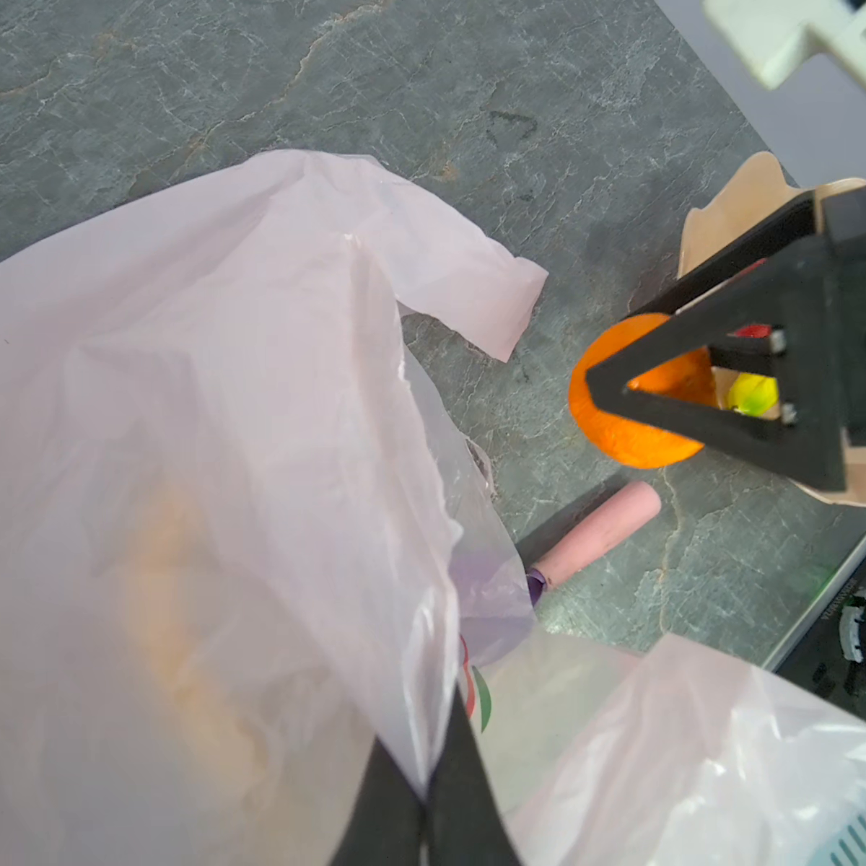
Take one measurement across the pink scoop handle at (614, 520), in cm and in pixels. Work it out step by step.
Actual size ≈ 9.3 cm
Edges: (542, 575), (654, 490)
Apparent size = √((654 - 542)² + (575 - 490)²) = 141 px
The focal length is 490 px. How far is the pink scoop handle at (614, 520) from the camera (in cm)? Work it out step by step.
Distance = focal length × actual size / apparent size = 490 × 9.3 / 141 = 32.3 cm
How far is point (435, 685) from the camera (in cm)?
8.1
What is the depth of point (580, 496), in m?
0.333
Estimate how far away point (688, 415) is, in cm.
15.2
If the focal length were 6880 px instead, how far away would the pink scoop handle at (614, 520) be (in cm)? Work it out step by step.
Distance = focal length × actual size / apparent size = 6880 × 9.3 / 141 = 453.8 cm
